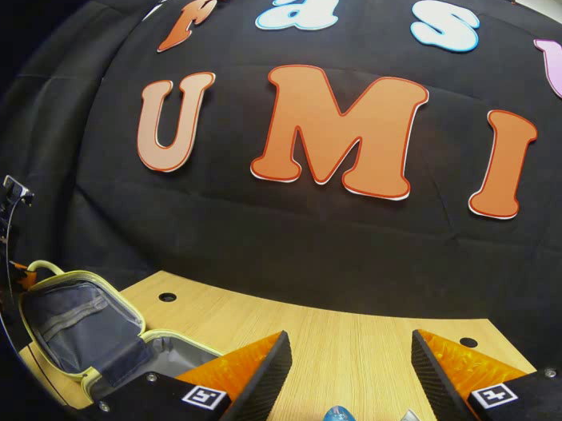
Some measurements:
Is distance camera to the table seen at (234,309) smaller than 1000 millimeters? Yes
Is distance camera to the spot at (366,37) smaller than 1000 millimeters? Yes
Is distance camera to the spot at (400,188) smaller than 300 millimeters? No
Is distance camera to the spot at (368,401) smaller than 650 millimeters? Yes
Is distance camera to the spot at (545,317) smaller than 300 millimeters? No
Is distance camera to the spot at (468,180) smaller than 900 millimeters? Yes
